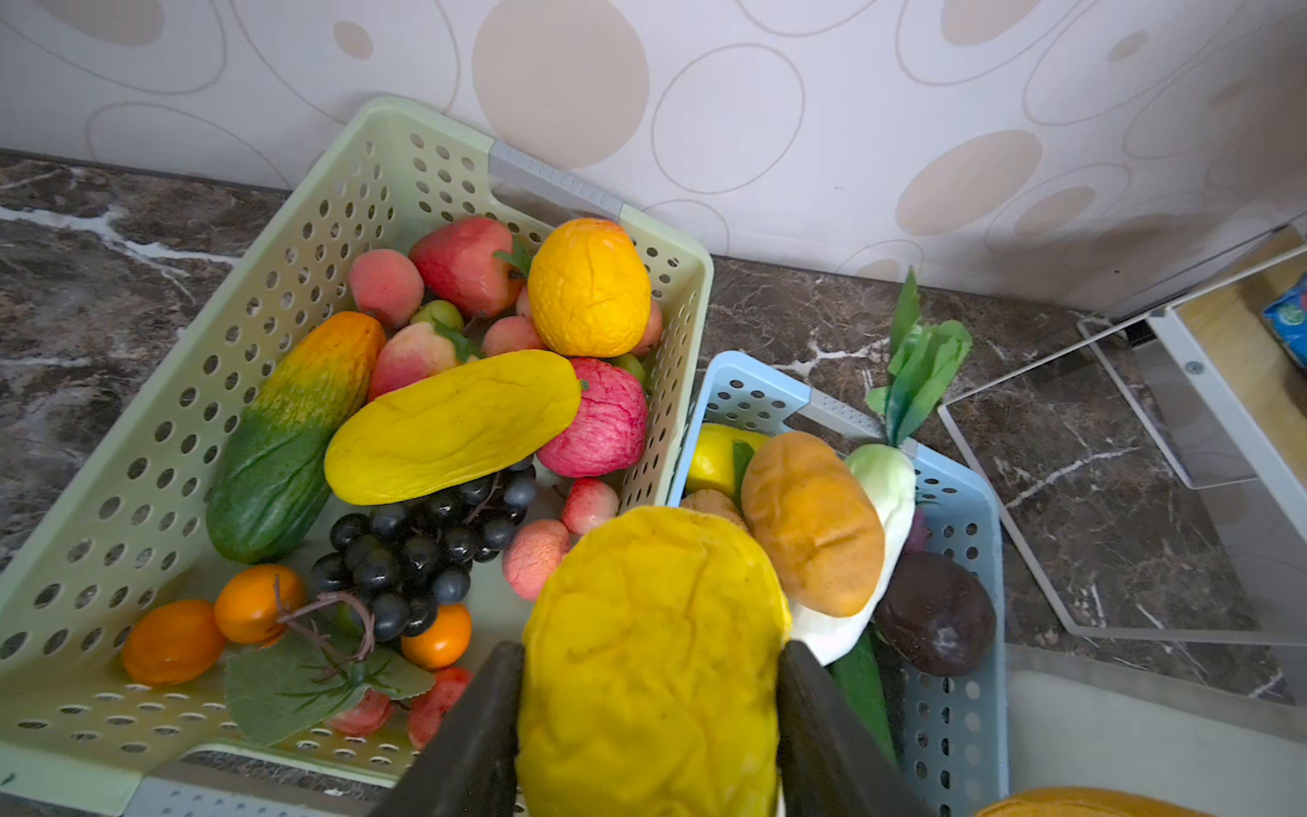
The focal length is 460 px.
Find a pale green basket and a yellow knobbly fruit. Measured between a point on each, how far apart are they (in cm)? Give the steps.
Pale green basket: pixel (141, 481), depth ≈ 18.0 cm
Yellow knobbly fruit: pixel (651, 707), depth ≈ 7.7 cm
Difference in the image plane ≈ 20.2 cm
Depth difference = 18.0 − 7.7 = 10.3 cm
Total distance = √(difference in the image plane² + depth difference²) = √(20.2² + 10.3²) = 22.7 cm
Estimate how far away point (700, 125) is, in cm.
31.1
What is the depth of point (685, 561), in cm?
9.2
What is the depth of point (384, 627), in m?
0.19
